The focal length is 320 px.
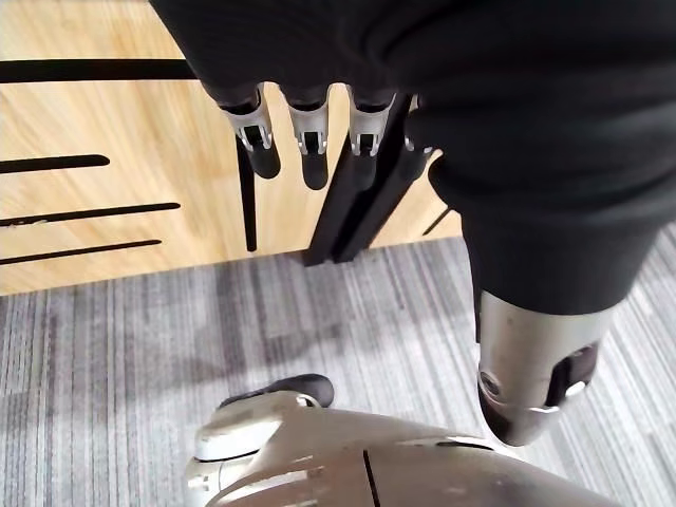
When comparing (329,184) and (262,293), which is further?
(262,293)

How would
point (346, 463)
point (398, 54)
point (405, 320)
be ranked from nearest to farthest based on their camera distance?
point (398, 54) → point (346, 463) → point (405, 320)

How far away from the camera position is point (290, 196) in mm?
461

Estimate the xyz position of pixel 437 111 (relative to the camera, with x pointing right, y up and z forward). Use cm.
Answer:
(1.8, 2.9, 6.2)

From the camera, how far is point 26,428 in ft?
1.63

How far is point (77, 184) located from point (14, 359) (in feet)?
1.39

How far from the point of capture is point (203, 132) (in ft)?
1.01

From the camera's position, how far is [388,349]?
0.69 meters

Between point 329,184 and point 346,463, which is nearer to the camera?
point 346,463

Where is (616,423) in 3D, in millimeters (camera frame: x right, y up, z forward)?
(633, -375, 749)

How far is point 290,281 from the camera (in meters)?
0.70

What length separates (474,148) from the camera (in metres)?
0.06

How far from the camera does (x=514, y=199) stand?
62 mm

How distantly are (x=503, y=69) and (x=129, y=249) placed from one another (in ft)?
1.78

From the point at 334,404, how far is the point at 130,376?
1.198 ft

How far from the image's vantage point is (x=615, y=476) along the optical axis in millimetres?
699

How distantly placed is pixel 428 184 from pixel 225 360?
480mm
